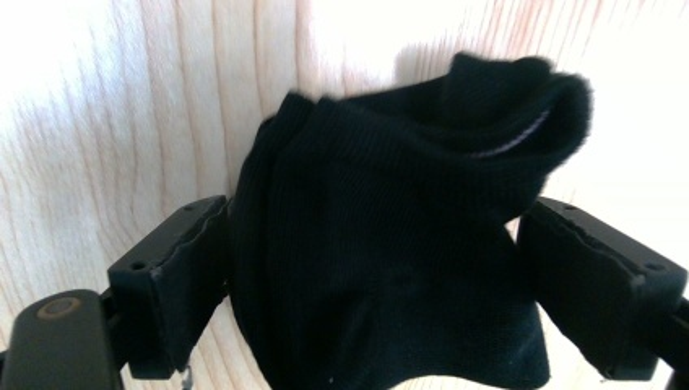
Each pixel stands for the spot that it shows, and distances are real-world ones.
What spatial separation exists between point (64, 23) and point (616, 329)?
0.12m

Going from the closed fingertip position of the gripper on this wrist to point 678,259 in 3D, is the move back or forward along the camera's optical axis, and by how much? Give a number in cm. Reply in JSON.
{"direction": "forward", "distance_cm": 2.4}

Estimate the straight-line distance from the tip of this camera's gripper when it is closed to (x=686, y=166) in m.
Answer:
0.10

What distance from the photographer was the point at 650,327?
6.1 cm

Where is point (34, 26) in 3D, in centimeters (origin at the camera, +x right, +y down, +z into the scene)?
(-6.4, -3.5, 7.3)

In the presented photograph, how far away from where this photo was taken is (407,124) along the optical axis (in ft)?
0.25

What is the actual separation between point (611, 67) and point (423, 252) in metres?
0.07

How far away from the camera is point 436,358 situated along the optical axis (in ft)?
0.29

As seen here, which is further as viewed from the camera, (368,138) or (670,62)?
(670,62)

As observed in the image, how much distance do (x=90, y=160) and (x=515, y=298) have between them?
110 millimetres

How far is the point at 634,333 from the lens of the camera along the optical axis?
2.42 inches

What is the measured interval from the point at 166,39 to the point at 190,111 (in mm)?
16

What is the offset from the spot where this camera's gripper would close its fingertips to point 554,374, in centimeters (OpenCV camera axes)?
(8.6, 7.4, 4.4)

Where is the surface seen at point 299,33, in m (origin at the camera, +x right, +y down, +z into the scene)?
(-0.010, -0.037, 0.081)

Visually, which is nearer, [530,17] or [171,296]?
[171,296]

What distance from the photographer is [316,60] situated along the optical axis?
84 mm

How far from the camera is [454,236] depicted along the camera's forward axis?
0.08 meters

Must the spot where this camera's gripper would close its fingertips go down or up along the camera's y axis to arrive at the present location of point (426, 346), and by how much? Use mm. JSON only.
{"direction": "down", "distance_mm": 32}

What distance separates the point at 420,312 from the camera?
3.46 inches

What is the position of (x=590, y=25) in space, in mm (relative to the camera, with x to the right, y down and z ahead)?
(63, -43, 90)

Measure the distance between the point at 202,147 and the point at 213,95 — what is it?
0.045 feet

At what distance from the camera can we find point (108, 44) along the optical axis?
0.251 feet

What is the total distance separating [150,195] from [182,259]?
0.123 feet

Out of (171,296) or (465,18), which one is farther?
(465,18)

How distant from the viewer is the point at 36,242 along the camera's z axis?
0.10 m
